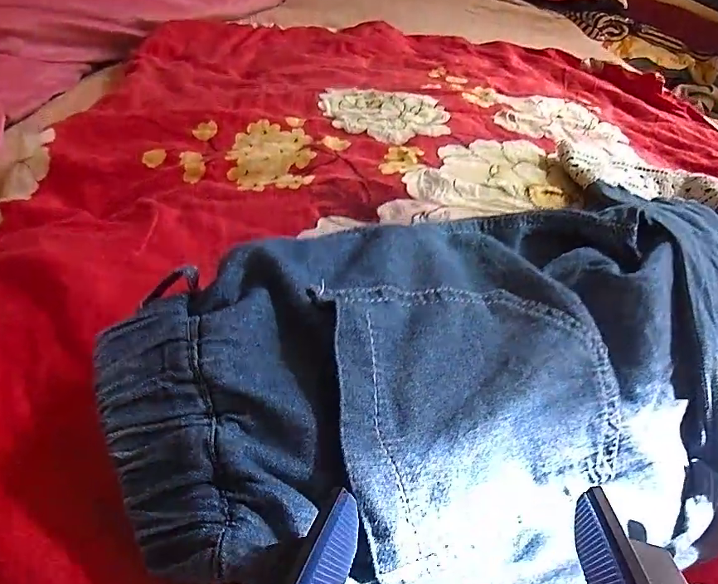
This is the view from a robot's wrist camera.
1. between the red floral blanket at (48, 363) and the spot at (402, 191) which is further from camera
The spot at (402, 191) is farther.
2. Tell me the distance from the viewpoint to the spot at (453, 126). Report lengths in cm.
The depth is 40.4 centimeters.
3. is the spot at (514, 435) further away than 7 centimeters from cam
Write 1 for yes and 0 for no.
1
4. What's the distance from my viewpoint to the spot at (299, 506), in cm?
Approximately 12.8 centimeters.
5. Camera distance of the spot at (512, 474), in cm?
Estimated at 15.2 centimeters.
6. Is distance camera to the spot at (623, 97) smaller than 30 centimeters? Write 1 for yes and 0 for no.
0
